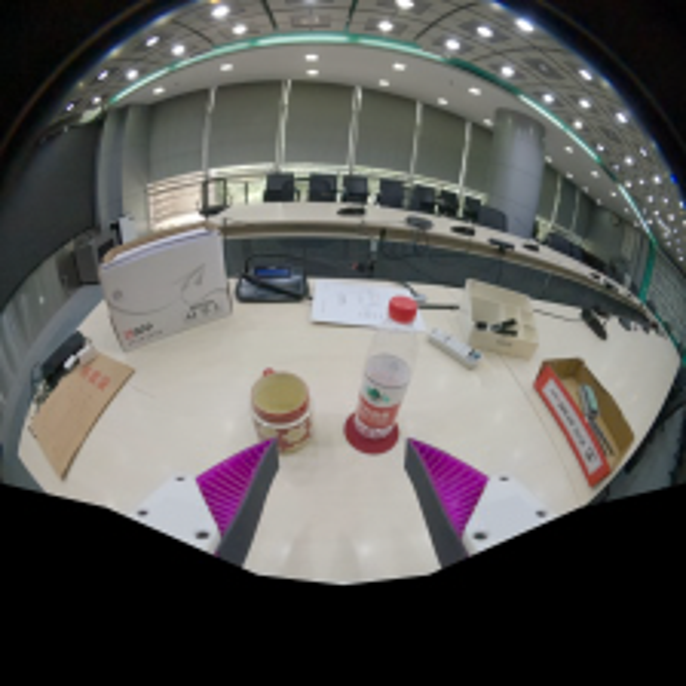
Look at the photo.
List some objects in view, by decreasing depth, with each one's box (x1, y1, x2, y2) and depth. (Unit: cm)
- black office chair: [462, 196, 481, 224], 515.4 cm
- black office chair: [438, 190, 459, 217], 502.2 cm
- black office chair: [410, 184, 435, 214], 460.6 cm
- black office chair: [343, 175, 368, 205], 434.5 cm
- black office chair: [377, 178, 404, 208], 428.4 cm
- black office chair: [309, 175, 337, 202], 413.7 cm
- black office chair: [263, 172, 300, 202], 389.5 cm
- black office chair: [478, 205, 508, 233], 286.5 cm
- white paper sheet: [312, 282, 426, 331], 71.6 cm
- beige storage box: [466, 279, 539, 358], 64.9 cm
- white remote control: [429, 328, 481, 368], 57.0 cm
- white cardboard box: [101, 227, 233, 352], 47.7 cm
- red round coaster: [343, 413, 398, 453], 41.1 cm
- ceramic mug: [251, 368, 312, 453], 33.5 cm
- plastic bottle: [346, 297, 416, 453], 30.8 cm

